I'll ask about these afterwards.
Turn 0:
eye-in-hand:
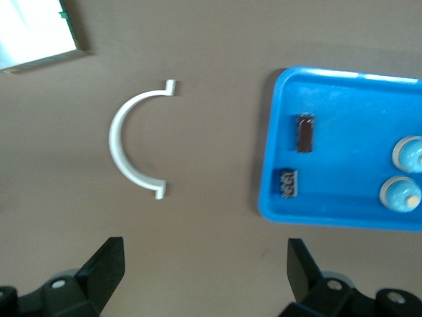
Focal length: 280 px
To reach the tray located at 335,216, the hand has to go right.
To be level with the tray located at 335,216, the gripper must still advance 12.8 inches.
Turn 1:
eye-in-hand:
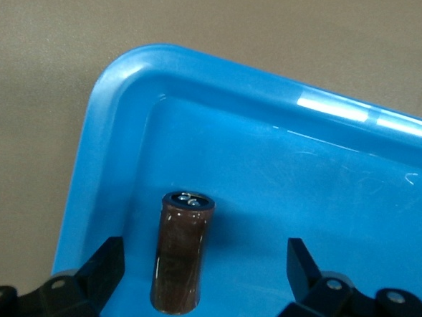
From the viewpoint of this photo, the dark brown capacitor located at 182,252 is 5.7 inches away.
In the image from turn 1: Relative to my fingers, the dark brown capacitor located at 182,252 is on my left.
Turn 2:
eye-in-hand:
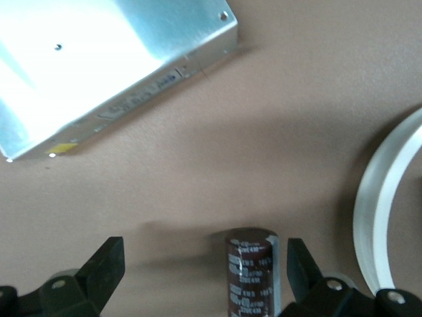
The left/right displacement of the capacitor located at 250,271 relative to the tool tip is 1.0 inches right.
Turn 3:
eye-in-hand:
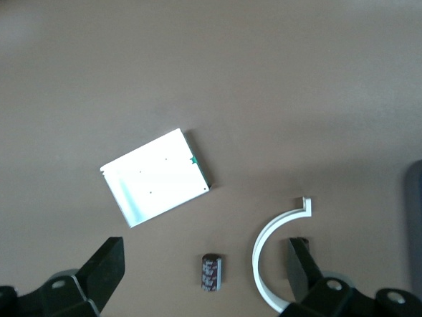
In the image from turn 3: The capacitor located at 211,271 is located 10.7 inches from the end effector's fingertips.
